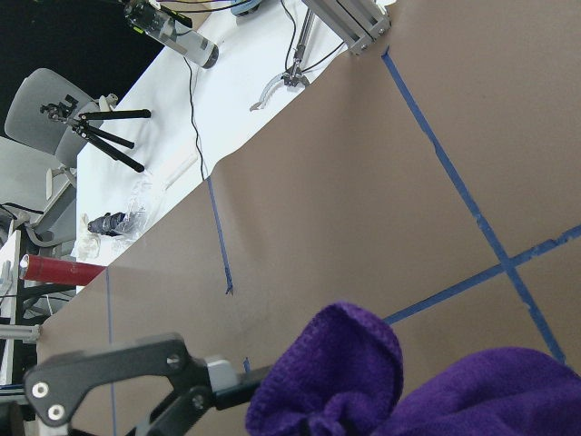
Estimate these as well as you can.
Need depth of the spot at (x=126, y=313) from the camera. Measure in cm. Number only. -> 91.7
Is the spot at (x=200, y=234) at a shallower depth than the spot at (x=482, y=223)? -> No
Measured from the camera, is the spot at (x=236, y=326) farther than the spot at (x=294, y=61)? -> No
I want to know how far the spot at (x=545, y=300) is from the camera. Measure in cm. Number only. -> 40.6
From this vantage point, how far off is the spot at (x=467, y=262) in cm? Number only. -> 46.3
